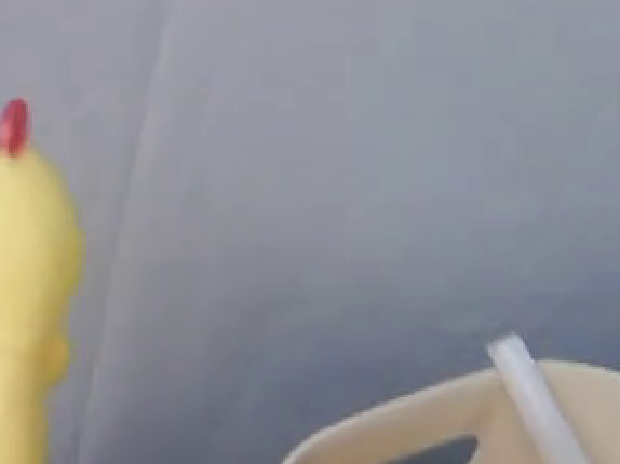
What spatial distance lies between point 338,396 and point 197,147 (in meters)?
0.219

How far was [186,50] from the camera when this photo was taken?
1.247 feet

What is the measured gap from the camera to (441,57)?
17.95 inches

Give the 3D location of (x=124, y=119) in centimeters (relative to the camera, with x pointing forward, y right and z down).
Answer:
(38.4, -6.7, -4.1)

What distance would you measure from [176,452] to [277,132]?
0.627ft

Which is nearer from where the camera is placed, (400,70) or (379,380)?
(400,70)

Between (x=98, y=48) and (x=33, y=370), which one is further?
(x=98, y=48)

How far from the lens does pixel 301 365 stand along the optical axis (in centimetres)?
54.6

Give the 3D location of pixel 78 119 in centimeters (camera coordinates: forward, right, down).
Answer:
(37.2, -8.2, -4.0)

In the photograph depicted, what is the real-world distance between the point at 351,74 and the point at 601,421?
0.164 metres

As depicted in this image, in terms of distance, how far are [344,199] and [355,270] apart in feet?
0.168

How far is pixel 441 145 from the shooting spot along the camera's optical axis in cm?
49.4

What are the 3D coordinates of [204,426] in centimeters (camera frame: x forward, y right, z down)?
(53.1, -5.3, 9.8)

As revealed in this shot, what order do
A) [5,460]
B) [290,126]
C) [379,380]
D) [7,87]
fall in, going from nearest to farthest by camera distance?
[5,460] → [7,87] → [290,126] → [379,380]

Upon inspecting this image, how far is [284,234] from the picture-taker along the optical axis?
47.2cm

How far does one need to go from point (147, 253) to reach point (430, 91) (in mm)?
140

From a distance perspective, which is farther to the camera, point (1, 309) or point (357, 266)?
point (357, 266)

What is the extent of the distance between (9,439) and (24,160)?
0.215 ft

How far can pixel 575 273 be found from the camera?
2.093 feet

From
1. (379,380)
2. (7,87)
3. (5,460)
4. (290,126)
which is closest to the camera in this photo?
(5,460)

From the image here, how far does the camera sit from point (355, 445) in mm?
320

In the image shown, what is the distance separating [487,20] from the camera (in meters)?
0.457

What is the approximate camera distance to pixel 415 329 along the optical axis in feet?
1.917
